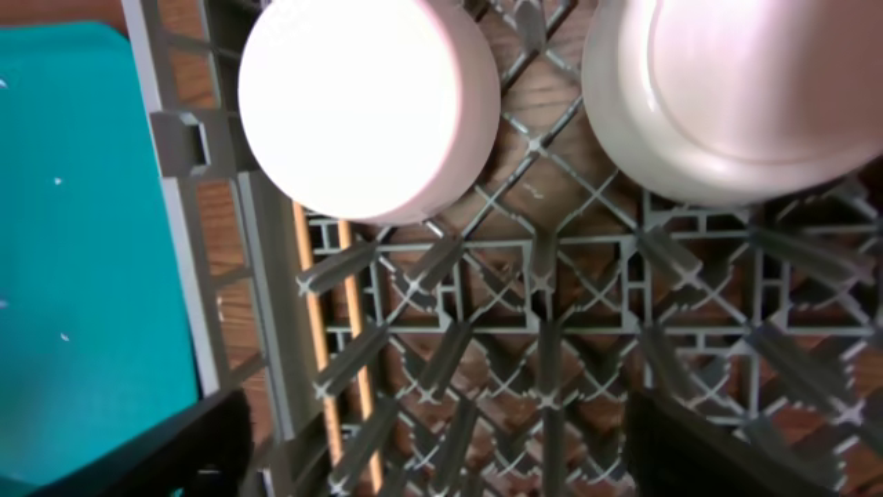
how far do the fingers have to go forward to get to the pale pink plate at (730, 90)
0.083m
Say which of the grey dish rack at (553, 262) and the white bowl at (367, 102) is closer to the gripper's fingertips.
the white bowl
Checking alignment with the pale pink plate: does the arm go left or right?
right
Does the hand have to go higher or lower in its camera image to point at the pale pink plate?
up
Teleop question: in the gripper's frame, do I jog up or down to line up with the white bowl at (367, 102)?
up
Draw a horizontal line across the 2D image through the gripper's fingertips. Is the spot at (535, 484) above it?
no
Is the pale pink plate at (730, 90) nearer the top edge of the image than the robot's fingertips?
yes
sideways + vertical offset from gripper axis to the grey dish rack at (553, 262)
0.064m to the right, then 0.040m down
